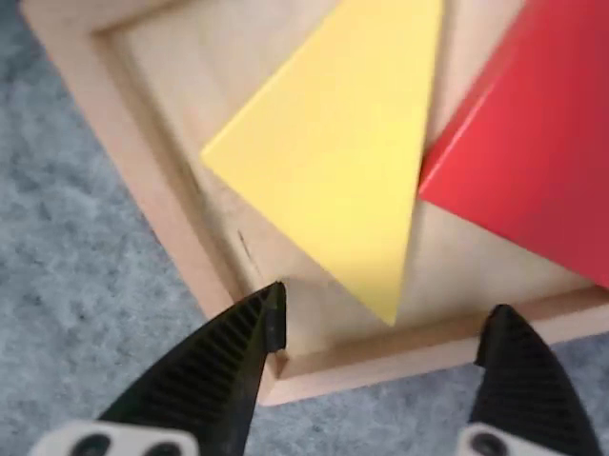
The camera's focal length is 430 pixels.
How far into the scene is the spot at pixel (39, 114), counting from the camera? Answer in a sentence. Seen from the camera, the spot at pixel (39, 114) lies at a depth of 10.2 cm.
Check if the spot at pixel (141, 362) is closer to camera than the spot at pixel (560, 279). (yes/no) No
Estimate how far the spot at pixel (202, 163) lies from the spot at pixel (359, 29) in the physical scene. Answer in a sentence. The spot at pixel (359, 29) and the spot at pixel (202, 163) sit about 4.7 cm from each other.
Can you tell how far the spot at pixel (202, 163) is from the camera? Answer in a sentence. The picture puts the spot at pixel (202, 163) at a depth of 10.6 cm.
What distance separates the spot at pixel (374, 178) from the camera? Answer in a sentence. From the viewpoint of this photo, the spot at pixel (374, 178) is 10.3 cm away.
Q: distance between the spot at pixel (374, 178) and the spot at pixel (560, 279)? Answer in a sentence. The direct distance between the spot at pixel (374, 178) and the spot at pixel (560, 279) works out to 6.1 cm.
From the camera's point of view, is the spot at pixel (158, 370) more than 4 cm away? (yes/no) Yes
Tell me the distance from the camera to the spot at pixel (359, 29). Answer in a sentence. Looking through the camera, the spot at pixel (359, 29) is about 8.7 cm away.
